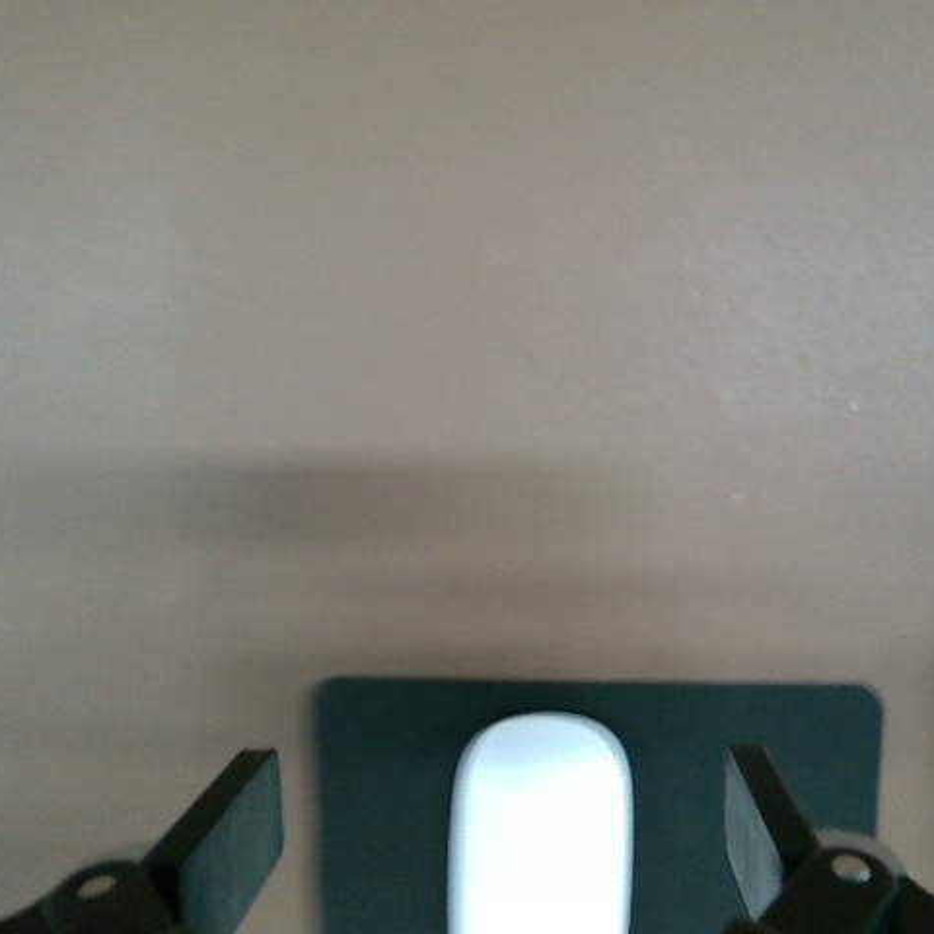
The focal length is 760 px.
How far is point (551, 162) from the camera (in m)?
0.26
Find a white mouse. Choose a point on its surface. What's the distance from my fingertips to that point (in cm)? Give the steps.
Where the fingertips would meet: at (507, 760), depth ≈ 16.4 cm
White mouse: at (541, 822), depth ≈ 27.2 cm
Ahead = object depth - fingertip depth = 27.2 - 16.4 = 10.8 cm
Right of the fingertips ≈ 0.6 cm
Down from the fingertips ≈ 6.4 cm
Total distance = √(ahead² + right² + down²) = √(10.8² + 0.6² + 6.4²) = 12.6 cm
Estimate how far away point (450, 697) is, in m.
0.28
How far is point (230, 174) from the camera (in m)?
0.26
